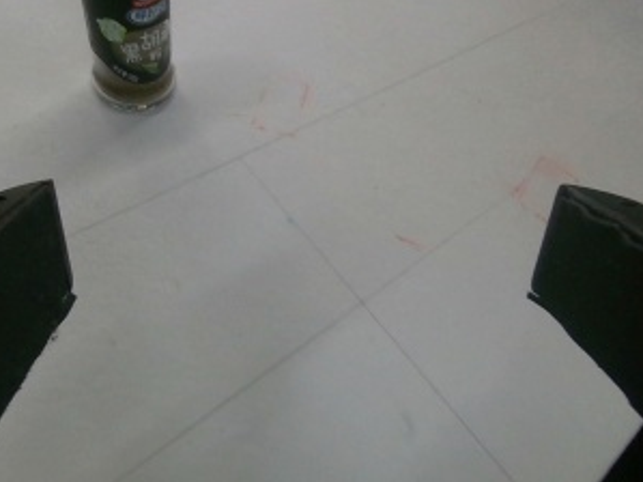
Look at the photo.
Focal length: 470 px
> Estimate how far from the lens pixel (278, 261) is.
Maybe 20.4 centimetres.
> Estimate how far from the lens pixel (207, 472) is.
Maybe 15.6 centimetres.
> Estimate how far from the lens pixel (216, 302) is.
Maybe 18.7 centimetres.
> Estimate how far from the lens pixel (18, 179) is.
Maybe 19.2 centimetres.
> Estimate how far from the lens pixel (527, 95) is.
Maybe 30.8 centimetres.
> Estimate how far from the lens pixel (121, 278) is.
Maybe 18.2 centimetres.
